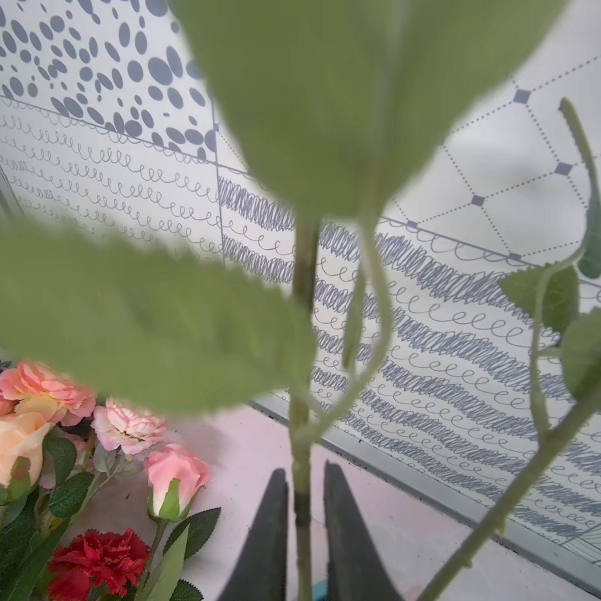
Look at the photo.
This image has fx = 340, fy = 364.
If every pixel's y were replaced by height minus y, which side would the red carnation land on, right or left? Left.
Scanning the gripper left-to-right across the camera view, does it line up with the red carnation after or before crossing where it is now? Before.
